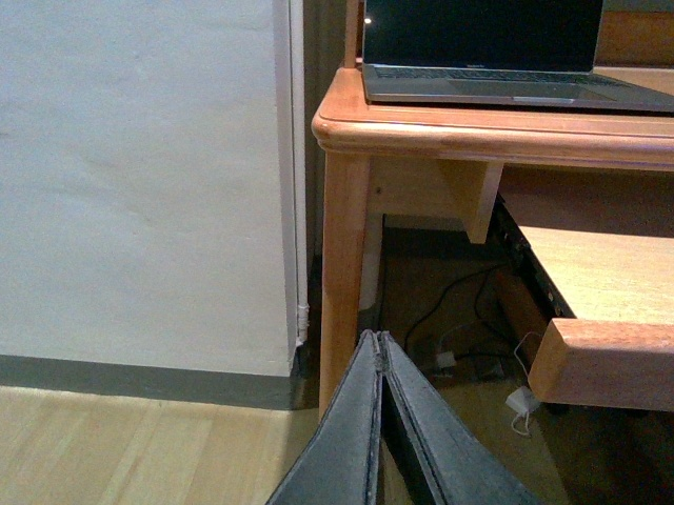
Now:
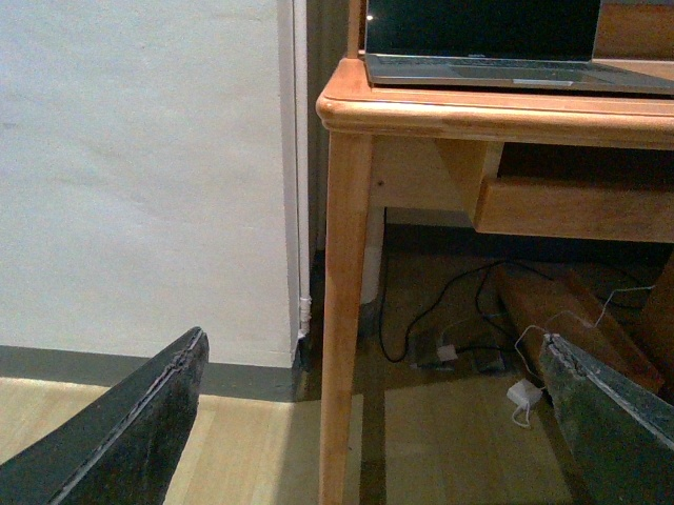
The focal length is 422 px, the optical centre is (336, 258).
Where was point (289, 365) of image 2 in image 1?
[287, 374]
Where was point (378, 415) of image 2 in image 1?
hidden
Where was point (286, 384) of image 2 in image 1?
[285, 392]
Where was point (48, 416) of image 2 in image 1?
[44, 425]
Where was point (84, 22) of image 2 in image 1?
[77, 31]
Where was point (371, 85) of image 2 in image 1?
[368, 102]
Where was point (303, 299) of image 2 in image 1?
[301, 307]
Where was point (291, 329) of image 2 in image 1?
[289, 338]
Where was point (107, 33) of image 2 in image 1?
[101, 42]
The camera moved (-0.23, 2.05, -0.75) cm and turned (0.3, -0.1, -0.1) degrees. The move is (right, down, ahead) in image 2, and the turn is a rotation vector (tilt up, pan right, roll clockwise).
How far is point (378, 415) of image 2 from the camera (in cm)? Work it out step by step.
In image 1: hidden, so can't triangulate
Depth ~ 93.6 cm
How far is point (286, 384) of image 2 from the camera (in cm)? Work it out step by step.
In image 1: (285, 392)
Lens distortion: small
Corrected for the turn = (285, 392) rotated by (-0.3, 0.1, 0.1) degrees = (285, 394)
Parallax in y = 394 - 384 = 10 px
Pixels from centre = 394 - 258 = 136 px
Depth = (focal length * move down - pixels from centre * move ahead) / parallax = (422 * 2.05 - 136 * (-0.75)) / 10 = (865.1 - (-102)) / 10 = 967.1 / 10 = 96.7 cm
